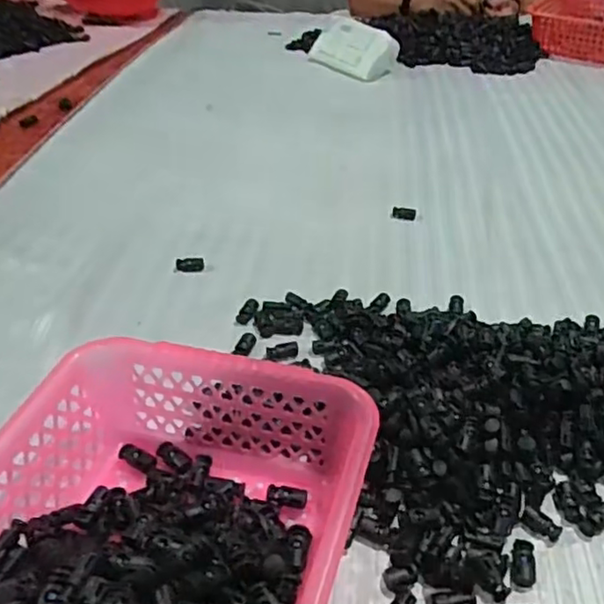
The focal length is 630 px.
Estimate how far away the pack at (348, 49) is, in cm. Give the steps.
Opposite edges: (319, 34), (395, 64)
True span ≈ 14.7 cm
Span in pixels = sqrt((395 - 319)^2 + (64 - 34)^2) = 82 px
Distance from the camera = focal length * true span / span in pixels = 630 * 14.7 / 82 = 112.9 cm
